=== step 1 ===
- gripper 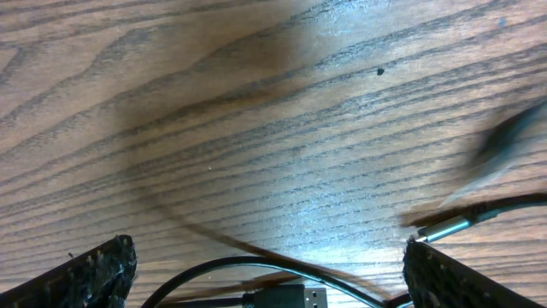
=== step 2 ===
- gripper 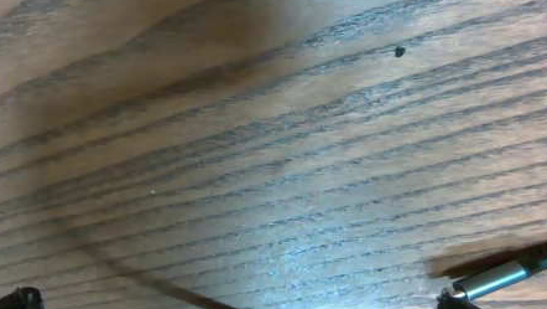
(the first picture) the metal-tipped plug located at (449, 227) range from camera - 13.9 cm
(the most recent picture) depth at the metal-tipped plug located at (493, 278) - 14.3 cm
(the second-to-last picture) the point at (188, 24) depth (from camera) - 11.0 cm
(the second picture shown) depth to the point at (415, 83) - 12.2 cm
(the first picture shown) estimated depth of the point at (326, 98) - 11.9 cm
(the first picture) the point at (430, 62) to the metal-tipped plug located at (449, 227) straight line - 8.3 cm
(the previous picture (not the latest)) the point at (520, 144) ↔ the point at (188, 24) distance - 15.4 cm
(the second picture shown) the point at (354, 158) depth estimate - 12.9 cm
